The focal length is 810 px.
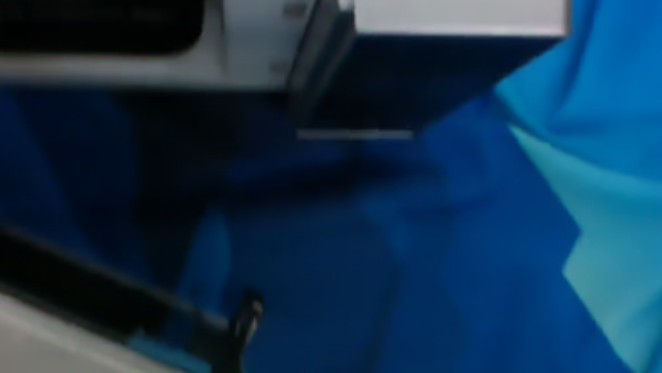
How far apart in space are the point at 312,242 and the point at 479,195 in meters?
0.114

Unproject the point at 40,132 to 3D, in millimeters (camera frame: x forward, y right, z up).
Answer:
(506, -181, 34)

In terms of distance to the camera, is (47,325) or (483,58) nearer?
(47,325)

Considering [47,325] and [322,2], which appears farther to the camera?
[322,2]

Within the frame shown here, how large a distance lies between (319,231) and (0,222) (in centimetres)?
19.7

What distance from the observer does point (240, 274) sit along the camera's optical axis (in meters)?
0.517

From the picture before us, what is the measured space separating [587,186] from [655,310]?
0.097m

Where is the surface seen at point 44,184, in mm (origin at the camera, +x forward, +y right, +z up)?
(505, -178, 1)

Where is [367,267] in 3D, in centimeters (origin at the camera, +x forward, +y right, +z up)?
(52.7, 2.4, -5.3)

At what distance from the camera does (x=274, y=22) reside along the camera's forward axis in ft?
1.171

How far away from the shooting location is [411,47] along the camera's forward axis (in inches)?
11.56

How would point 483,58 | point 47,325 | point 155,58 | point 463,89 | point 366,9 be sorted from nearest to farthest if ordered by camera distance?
point 47,325 → point 366,9 → point 483,58 → point 463,89 → point 155,58

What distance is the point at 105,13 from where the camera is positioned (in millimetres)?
471

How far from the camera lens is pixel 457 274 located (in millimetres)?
534

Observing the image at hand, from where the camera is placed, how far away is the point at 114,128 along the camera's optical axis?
1.672ft

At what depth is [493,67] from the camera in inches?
12.87

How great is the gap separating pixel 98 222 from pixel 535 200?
0.281 m

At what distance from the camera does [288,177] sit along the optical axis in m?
0.520

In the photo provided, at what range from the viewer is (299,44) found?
39.8 cm

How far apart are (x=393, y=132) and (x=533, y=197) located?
0.349ft

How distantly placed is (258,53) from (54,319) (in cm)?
20.5

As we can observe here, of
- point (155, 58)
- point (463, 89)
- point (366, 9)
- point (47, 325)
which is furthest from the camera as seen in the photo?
point (155, 58)

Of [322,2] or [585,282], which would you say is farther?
[585,282]
